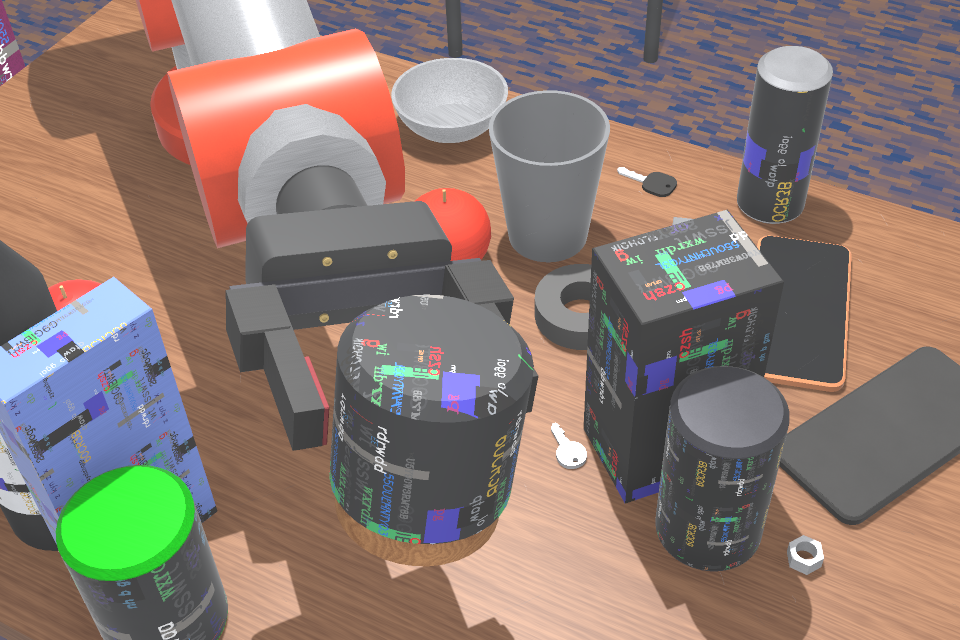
Camera distance of the phone near (809, 313)?
88.9 cm
Give the depth of the box near (94, 401) relative to the camera.
66.2 cm
Say the depth of pixel (269, 97).
69.1 cm
How far is the can near (142, 557) from me, looking through this camera?
64.5 cm
